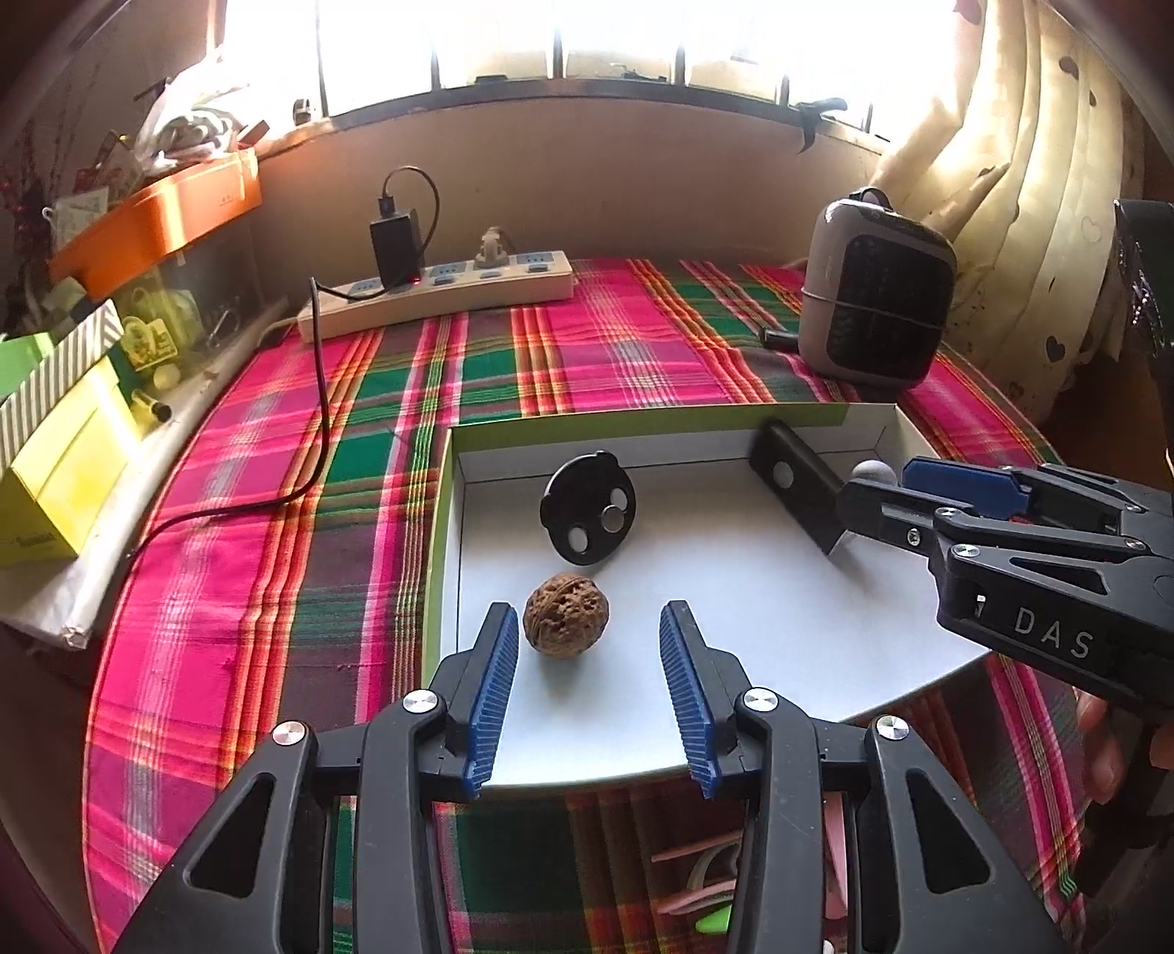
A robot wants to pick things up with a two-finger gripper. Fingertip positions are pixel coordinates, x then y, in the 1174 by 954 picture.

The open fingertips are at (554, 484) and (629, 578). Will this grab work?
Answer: Yes

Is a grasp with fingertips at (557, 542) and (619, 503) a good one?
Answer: No

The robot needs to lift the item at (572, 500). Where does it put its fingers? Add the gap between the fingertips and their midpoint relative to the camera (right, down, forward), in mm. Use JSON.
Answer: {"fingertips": [[519, 564], [649, 486]], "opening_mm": 70, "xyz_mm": [1, 10, 190]}

